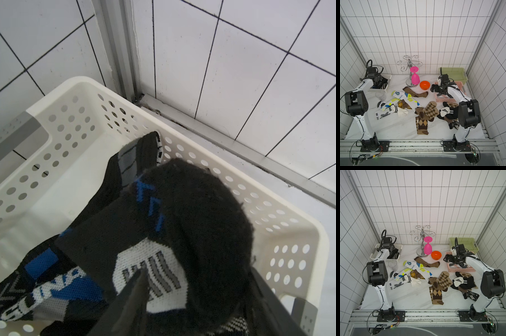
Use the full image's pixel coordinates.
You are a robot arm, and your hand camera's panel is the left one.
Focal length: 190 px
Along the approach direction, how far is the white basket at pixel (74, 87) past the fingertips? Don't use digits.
fifteen centimetres

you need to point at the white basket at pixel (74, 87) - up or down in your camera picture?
up

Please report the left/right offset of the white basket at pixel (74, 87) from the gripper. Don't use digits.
left twelve centimetres

